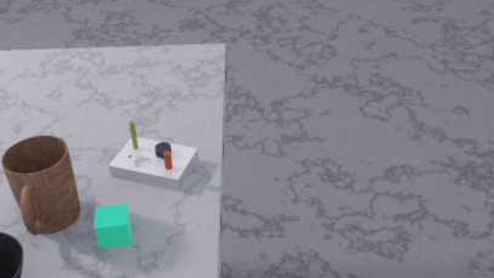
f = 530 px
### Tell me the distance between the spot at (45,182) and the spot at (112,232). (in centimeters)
9.5 centimeters

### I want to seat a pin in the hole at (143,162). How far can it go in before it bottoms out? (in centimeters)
0.5 centimeters

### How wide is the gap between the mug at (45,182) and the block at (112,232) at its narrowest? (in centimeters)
3.2 centimeters

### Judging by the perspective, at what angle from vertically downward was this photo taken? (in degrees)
54 degrees

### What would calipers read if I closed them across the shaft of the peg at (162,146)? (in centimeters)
2.2 centimeters

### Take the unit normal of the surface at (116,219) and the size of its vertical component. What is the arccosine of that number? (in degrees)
2 degrees

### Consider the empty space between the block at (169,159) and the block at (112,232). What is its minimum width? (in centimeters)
7.0 centimeters

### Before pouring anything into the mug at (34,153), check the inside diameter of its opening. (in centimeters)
7.2 centimeters

